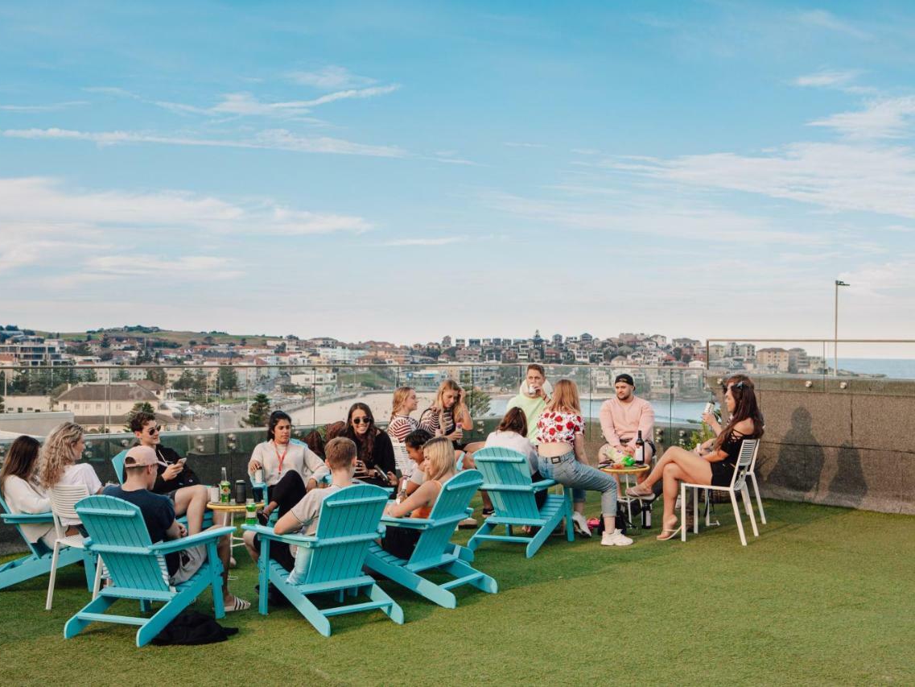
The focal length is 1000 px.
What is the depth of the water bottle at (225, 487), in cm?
783.6
